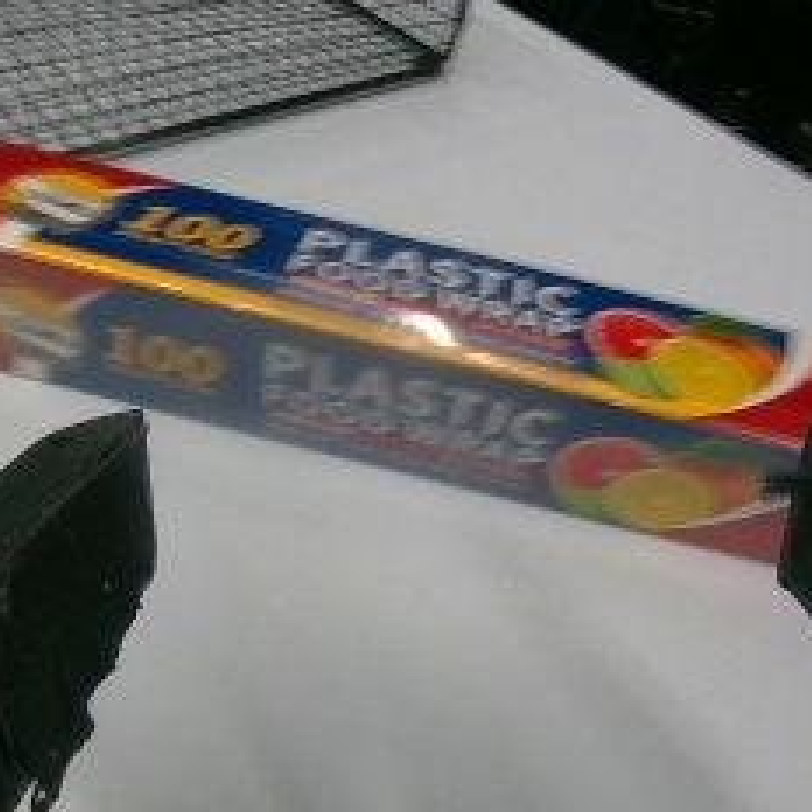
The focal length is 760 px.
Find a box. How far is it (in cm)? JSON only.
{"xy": [439, 369], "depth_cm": 21.3}
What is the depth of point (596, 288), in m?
0.240
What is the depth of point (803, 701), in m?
0.212
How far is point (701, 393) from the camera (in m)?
0.214
